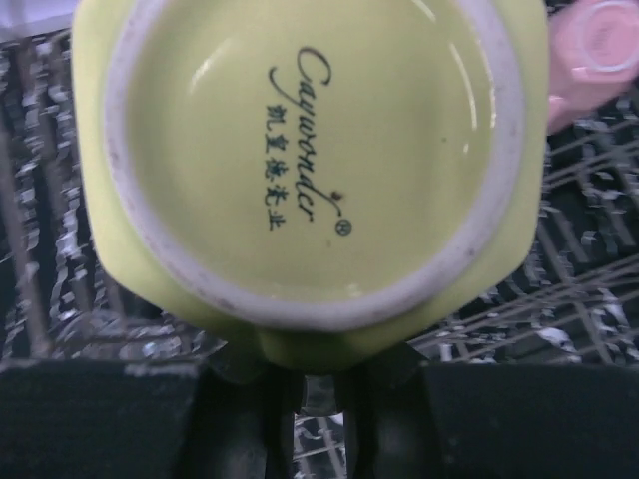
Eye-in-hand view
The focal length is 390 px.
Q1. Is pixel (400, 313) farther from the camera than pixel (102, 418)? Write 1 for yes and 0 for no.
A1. 1

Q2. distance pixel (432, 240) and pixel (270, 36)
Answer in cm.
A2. I get 5 cm.

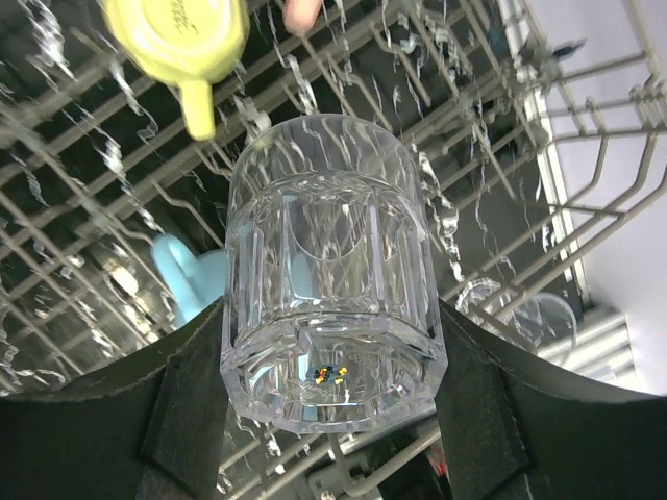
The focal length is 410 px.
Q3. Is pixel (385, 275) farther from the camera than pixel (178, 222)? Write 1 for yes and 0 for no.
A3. 0

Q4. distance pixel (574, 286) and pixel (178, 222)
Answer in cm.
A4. I get 44 cm.

